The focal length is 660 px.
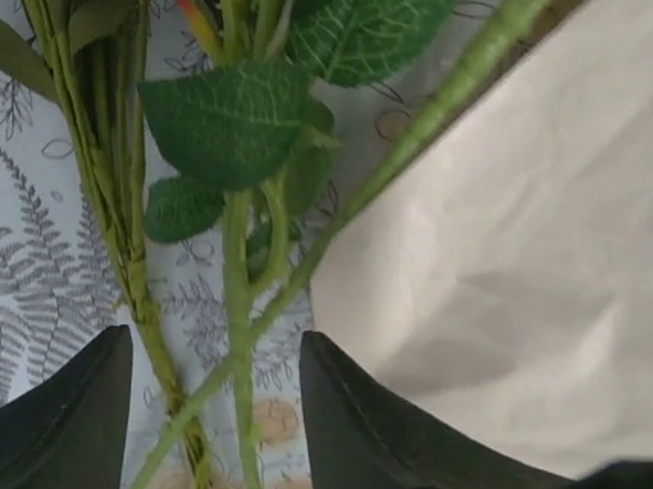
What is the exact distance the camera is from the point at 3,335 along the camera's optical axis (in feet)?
0.710

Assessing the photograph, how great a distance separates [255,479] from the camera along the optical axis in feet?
0.727

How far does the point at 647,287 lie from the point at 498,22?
64 mm

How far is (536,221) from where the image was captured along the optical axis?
150 millimetres

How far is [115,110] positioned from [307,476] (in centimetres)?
13.7

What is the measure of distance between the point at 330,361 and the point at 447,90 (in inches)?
2.45

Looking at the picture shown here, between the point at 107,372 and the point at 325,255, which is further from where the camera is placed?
the point at 325,255

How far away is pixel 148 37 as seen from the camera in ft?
0.527

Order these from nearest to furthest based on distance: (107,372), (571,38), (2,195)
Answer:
(107,372) < (571,38) < (2,195)

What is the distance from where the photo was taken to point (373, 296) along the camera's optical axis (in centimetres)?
16.5

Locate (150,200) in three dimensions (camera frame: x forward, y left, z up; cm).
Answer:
(15.8, 4.4, 1.1)

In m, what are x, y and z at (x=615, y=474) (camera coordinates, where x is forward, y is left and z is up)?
(0.037, -0.015, -0.012)

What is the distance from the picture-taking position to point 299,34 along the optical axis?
135 millimetres

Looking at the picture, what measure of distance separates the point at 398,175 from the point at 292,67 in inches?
1.44

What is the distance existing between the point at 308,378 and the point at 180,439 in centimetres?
11.1

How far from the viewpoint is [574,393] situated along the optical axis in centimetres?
15.8

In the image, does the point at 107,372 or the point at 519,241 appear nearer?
the point at 107,372

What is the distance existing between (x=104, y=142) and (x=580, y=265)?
11.8 cm

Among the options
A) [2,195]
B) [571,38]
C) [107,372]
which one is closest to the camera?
[107,372]

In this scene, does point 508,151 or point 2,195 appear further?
point 2,195

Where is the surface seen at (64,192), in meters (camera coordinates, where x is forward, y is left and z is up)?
(0.187, 0.078, 0.016)

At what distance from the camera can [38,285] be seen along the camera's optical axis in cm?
20.4

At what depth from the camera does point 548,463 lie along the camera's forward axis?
16.6 cm
